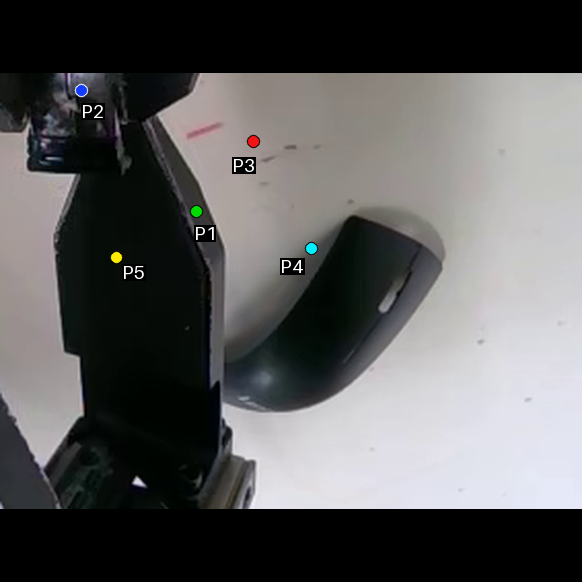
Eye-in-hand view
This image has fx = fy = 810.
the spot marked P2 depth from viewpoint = 0.098 metres
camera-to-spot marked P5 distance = 0.135 metres
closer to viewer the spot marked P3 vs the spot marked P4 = the spot marked P3
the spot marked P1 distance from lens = 0.134 metres
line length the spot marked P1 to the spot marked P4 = 0.189 metres
